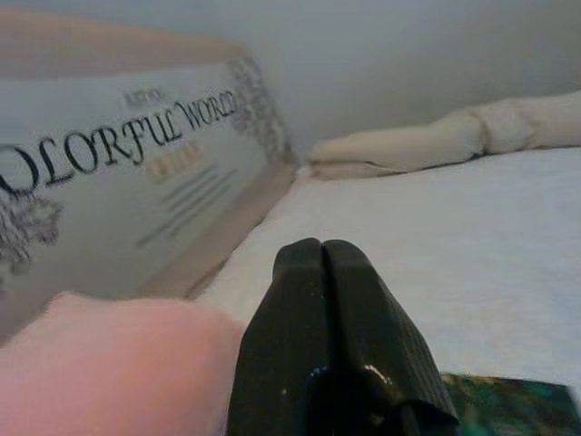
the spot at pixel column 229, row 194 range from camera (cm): 90.7
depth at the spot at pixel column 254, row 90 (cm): 119.7
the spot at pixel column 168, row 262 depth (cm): 66.3
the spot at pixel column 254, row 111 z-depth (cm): 115.4
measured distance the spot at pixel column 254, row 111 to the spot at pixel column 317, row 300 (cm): 114.6
